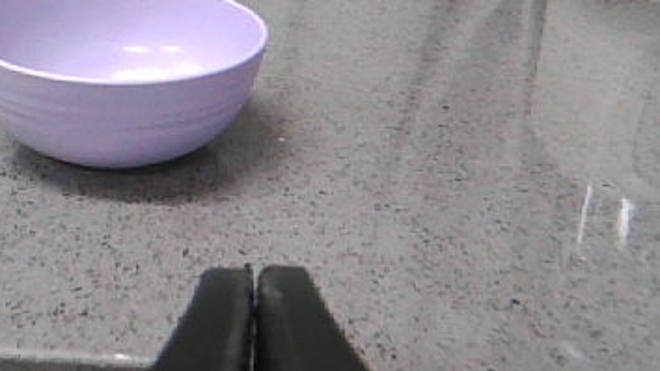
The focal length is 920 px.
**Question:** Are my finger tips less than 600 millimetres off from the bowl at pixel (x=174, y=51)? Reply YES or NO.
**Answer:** YES

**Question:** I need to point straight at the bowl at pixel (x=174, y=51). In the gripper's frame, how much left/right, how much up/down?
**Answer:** left by 37 millimetres; down by 68 millimetres

